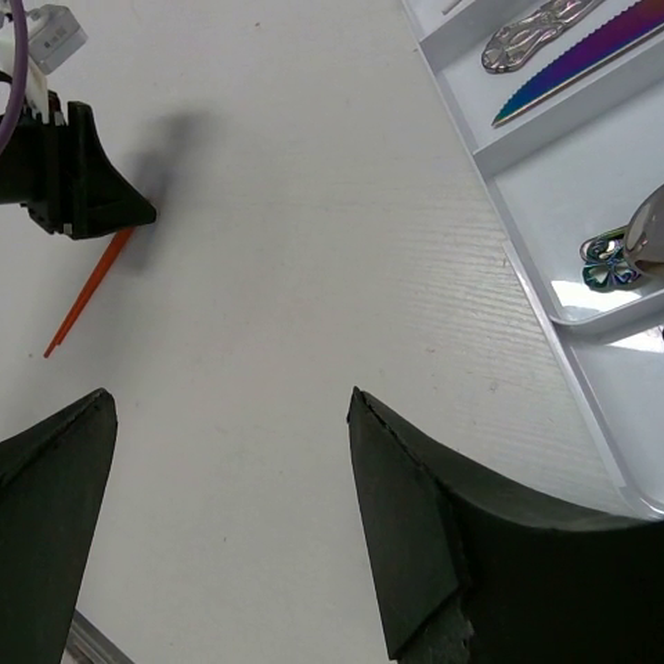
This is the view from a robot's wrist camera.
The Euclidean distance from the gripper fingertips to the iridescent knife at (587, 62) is 0.264 meters.
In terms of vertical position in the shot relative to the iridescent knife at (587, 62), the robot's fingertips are further down.
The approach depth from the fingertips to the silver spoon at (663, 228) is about 0.087 meters.
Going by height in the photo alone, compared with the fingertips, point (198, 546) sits lower.
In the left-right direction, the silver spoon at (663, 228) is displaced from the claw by 0.167 meters to the right.
